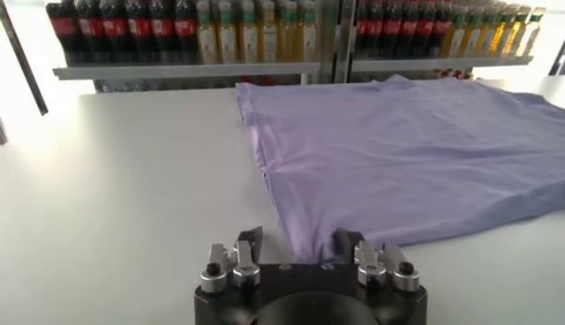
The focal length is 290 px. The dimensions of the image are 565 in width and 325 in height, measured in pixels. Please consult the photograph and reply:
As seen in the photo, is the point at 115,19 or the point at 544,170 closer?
the point at 544,170

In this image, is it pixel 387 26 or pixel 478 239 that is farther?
pixel 387 26

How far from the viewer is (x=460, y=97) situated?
551 millimetres

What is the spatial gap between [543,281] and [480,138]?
0.24 meters

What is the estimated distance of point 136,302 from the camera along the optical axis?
0.19m

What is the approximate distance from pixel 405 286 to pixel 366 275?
21 millimetres

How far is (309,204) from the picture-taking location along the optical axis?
0.27 metres

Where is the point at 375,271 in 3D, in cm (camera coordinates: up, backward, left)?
(-5.9, -16.4, -5.3)

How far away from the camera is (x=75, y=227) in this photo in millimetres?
239

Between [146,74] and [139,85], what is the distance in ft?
0.66

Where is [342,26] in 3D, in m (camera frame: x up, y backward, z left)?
(0.459, -0.950, -0.195)

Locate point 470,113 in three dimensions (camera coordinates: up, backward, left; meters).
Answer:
(0.089, -0.480, -0.313)

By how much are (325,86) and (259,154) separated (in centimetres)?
30.5

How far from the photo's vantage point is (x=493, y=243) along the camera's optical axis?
0.24 meters

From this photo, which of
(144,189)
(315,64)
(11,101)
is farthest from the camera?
(11,101)

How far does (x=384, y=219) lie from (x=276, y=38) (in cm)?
92.9

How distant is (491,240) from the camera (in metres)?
0.24

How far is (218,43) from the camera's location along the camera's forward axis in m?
1.00

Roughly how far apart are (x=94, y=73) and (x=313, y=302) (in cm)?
108.8

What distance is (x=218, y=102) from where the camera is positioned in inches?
19.55

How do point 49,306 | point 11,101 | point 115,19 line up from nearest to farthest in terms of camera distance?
point 49,306 < point 115,19 < point 11,101

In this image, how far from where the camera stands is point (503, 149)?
365mm

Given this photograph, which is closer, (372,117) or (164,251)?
(164,251)
